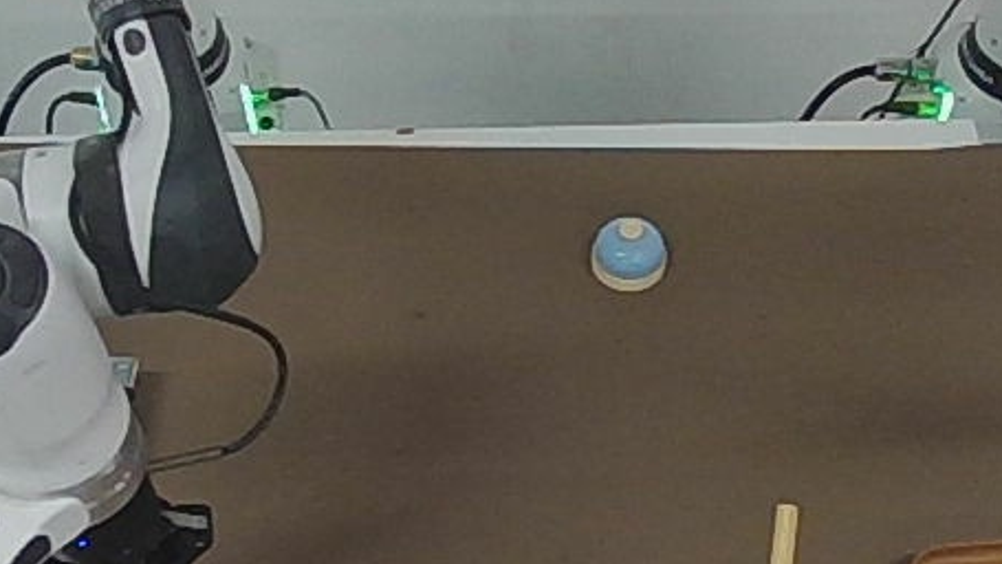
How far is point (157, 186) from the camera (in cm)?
70.4
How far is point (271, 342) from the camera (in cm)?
111.2
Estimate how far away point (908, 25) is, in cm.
193.2
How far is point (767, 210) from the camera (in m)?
1.207
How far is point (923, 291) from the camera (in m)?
1.153
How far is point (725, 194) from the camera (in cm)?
121.3
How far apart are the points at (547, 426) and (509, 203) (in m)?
0.243
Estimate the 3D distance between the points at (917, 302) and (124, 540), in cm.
67.2
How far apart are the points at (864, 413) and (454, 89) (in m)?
1.109
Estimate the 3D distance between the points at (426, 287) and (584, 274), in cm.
13.5
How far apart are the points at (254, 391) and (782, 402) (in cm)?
42.2
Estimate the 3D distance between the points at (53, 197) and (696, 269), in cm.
59.4
